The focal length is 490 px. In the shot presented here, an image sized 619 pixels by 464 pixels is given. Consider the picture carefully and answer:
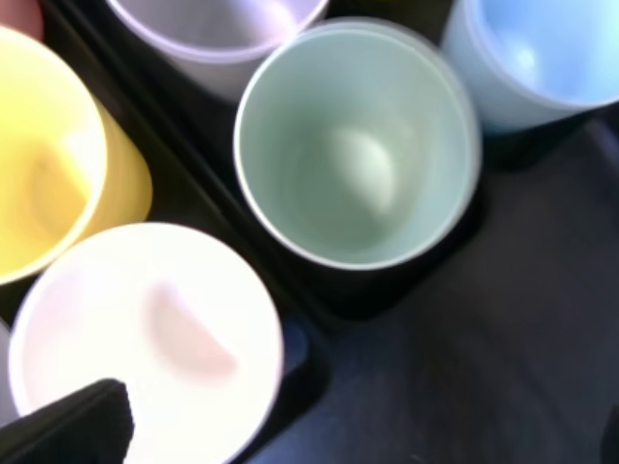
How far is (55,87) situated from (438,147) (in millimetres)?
132

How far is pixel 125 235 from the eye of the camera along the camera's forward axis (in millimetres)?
152

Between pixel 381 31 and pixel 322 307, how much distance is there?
130mm

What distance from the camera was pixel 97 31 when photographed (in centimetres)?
24.7

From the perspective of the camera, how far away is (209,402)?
0.510ft

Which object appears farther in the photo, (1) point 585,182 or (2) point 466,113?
(1) point 585,182

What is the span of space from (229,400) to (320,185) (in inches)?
4.73

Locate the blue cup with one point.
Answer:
(578, 34)

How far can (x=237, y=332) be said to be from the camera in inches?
6.18

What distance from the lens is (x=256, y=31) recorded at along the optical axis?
251 millimetres

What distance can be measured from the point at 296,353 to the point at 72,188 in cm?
12.9

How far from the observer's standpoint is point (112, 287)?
0.16 meters

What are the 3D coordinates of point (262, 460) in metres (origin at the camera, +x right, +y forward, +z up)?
(-0.022, 0.233, -0.109)

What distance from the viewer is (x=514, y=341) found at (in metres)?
0.24

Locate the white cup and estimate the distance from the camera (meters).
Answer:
(145, 345), 0.161 meters

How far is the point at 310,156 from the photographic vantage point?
241 mm

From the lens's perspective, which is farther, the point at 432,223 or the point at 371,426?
the point at 371,426

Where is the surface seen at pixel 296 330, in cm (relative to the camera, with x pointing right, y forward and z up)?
(-0.5, 23.6, -4.8)
